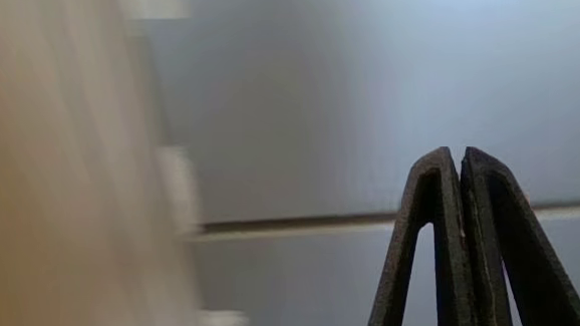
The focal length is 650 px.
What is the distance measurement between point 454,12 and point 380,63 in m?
0.075

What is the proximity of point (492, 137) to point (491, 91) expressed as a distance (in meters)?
0.049

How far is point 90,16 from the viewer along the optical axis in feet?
2.091

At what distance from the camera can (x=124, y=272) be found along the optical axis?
0.801 m

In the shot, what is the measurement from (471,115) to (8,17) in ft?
1.407

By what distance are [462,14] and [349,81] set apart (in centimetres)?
11.1

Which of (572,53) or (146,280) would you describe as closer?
(572,53)

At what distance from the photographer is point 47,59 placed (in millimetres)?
664

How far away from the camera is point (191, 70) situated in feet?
1.868

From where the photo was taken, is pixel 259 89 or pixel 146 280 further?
pixel 146 280

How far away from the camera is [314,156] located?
60.7cm

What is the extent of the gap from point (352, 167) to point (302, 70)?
10.7cm

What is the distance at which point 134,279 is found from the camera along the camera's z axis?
2.647ft

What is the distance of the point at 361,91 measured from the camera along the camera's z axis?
57.0cm

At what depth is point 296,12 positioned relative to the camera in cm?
53.7

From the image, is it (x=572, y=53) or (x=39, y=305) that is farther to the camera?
(x=39, y=305)

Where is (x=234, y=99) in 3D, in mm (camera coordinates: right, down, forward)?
(-46, -55, 582)

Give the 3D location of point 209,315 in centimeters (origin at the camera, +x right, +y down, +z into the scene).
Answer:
(-8.4, 16.4, 71.4)

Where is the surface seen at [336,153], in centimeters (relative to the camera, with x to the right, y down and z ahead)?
(4.4, -0.8, 60.4)

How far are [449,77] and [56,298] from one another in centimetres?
54.5

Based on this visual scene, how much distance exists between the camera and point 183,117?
594mm
